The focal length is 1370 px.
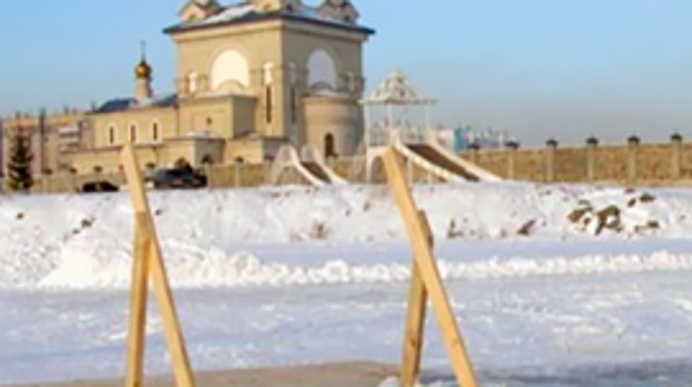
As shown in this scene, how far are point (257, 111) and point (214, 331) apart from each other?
60.4 meters

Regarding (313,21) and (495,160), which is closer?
(495,160)

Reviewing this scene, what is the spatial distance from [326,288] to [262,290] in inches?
37.3

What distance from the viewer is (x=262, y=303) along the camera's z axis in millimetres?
16727

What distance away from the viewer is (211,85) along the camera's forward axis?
250 feet

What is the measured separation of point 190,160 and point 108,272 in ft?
163

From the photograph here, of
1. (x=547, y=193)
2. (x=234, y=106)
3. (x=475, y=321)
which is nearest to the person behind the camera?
(x=475, y=321)

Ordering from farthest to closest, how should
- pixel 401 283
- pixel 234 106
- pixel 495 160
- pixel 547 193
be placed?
pixel 234 106
pixel 495 160
pixel 547 193
pixel 401 283

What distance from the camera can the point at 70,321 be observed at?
14925 millimetres

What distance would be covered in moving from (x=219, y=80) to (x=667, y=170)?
32903mm

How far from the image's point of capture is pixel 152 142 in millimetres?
75468

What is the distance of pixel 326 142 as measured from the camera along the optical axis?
72626 millimetres

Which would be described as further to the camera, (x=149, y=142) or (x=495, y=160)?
(x=149, y=142)

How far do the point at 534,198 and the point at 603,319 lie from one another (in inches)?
826

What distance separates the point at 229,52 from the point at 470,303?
6039cm

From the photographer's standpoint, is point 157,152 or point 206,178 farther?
point 157,152

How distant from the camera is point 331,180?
55.5m

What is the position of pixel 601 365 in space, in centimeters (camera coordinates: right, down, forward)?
(198, 133, 1046)

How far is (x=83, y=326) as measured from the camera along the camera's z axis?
47.0 ft

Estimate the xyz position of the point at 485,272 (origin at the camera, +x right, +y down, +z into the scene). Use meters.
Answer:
(2.19, 1.24, 21.37)

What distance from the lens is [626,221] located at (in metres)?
32.2

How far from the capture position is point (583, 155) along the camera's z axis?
166 ft

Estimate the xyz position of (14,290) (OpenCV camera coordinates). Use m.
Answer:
(-4.65, 1.39, 19.77)
